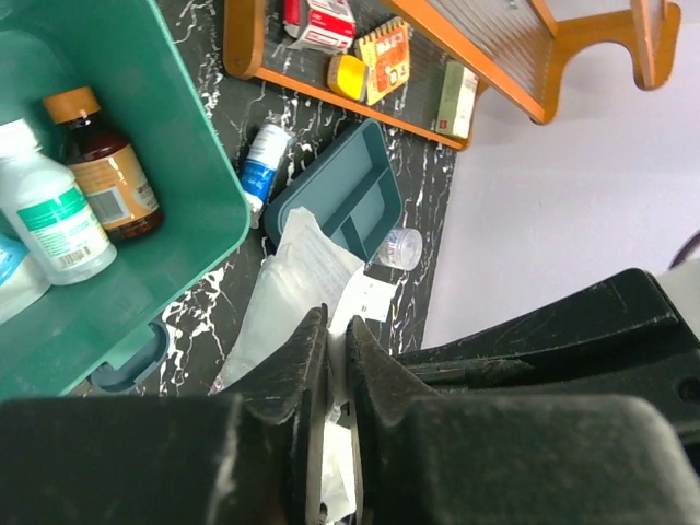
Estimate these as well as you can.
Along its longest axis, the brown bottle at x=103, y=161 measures 9.9 cm.
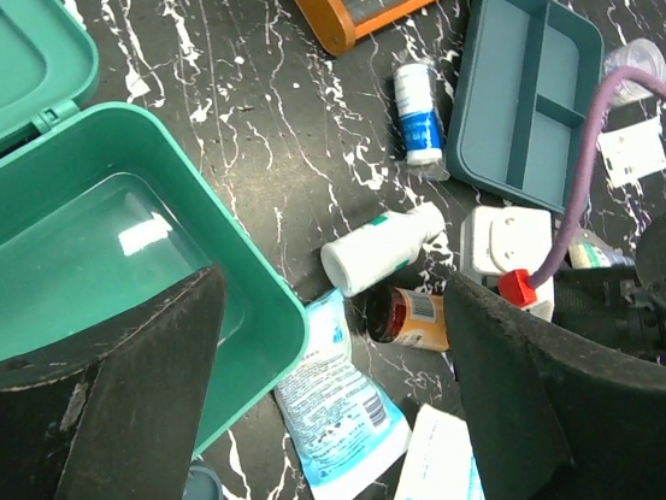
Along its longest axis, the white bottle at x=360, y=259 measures 10.5 cm.
